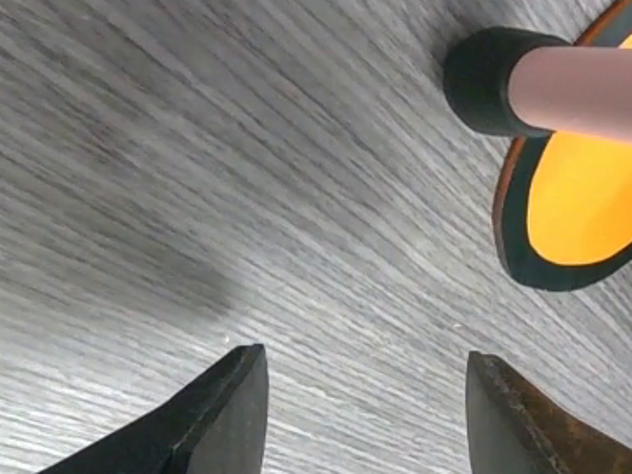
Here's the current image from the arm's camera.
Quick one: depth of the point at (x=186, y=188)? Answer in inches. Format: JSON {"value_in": 5.4}
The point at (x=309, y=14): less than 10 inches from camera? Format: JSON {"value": true}
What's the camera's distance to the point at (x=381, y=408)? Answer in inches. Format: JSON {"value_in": 8.0}
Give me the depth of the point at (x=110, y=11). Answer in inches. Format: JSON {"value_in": 4.5}
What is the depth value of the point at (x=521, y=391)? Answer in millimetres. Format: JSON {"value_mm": 111}
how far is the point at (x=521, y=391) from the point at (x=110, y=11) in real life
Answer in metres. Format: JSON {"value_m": 0.084}
